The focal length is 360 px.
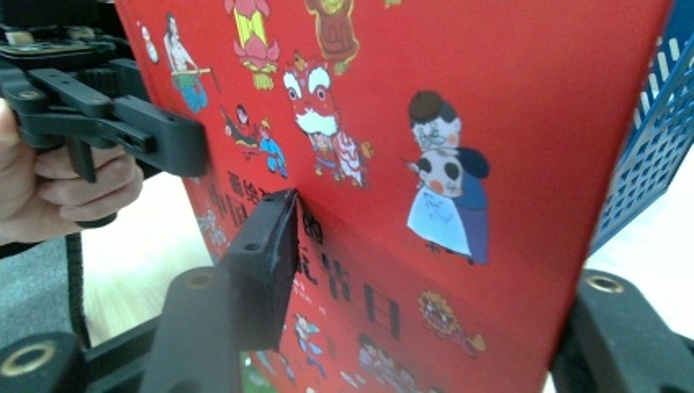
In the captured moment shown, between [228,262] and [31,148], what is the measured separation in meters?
0.180

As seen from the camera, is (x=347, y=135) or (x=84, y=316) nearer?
(x=347, y=135)

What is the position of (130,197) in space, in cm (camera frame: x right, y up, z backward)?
(-13.4, -0.1, -21.9)

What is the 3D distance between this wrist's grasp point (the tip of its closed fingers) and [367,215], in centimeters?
2.8

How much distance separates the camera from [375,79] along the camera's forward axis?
0.215 feet

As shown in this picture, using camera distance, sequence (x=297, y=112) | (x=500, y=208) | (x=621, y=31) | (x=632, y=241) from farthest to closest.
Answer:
(x=632, y=241), (x=297, y=112), (x=500, y=208), (x=621, y=31)

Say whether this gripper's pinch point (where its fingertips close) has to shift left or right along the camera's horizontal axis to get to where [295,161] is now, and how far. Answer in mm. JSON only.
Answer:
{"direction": "left", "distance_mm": 22}

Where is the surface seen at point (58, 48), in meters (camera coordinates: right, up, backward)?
(-0.137, 0.070, -0.168)

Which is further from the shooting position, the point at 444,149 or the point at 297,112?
the point at 297,112

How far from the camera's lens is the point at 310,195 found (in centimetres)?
9.7

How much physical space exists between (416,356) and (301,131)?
0.065 m

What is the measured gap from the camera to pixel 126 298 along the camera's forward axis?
348mm

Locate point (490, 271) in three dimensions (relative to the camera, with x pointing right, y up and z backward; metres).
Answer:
(0.027, -0.014, -0.067)

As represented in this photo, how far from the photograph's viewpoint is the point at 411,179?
0.229ft

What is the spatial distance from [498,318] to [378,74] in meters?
0.053

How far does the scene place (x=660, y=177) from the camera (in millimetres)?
314

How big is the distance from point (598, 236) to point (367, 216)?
0.295m

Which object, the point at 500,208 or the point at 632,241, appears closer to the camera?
the point at 500,208

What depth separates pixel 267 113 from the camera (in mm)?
95

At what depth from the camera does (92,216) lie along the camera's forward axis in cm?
21.1

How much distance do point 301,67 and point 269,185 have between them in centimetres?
4.6

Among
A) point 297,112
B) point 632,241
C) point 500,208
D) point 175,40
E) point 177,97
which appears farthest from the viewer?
point 632,241

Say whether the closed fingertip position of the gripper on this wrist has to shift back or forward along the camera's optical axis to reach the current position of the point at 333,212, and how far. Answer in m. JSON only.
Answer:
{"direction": "back", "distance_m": 0.019}

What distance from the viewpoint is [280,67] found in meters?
0.083

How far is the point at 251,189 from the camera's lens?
128 millimetres

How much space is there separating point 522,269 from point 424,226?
2.0 cm

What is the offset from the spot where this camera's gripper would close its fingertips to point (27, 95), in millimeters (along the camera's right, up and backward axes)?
(-132, 45, -24)
